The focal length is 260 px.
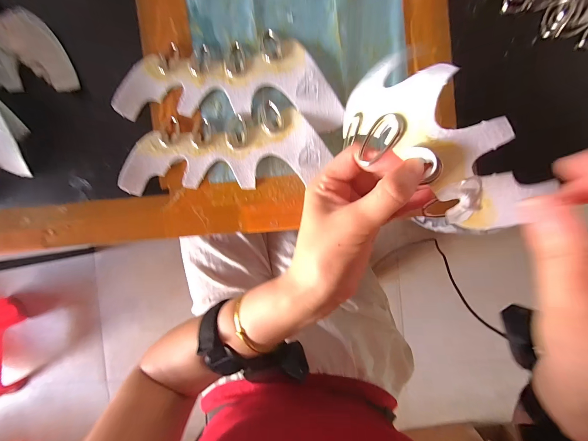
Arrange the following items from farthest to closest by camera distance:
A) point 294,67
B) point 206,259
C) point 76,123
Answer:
point 206,259 > point 76,123 > point 294,67

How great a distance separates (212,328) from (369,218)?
0.528ft

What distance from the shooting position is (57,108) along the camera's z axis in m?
0.27

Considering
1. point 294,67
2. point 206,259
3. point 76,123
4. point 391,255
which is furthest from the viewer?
point 391,255

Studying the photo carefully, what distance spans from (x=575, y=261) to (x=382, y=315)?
1.070 feet

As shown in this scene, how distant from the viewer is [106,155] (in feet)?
0.91

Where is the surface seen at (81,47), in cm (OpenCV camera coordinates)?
(-22.4, -18.2, 27.9)

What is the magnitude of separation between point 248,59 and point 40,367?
1.52 m

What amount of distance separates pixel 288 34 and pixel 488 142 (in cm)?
20.6

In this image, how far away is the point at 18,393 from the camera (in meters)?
1.07

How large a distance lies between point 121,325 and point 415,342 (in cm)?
113.4

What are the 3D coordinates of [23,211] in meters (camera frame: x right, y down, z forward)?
(-0.284, -0.009, 0.277)

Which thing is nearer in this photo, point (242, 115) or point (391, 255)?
point (242, 115)

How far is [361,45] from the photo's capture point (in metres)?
0.25

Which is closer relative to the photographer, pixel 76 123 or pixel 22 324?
pixel 76 123

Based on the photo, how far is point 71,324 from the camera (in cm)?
112.4

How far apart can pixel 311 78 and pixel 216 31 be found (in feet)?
0.35

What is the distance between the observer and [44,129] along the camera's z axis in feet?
0.90

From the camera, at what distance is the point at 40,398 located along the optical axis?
110.7 centimetres

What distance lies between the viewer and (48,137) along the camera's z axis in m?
0.27

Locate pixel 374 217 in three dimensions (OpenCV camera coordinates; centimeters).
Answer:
(4.8, -0.2, 15.4)

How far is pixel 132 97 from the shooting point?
26.3 centimetres

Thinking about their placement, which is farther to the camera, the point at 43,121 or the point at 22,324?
the point at 22,324
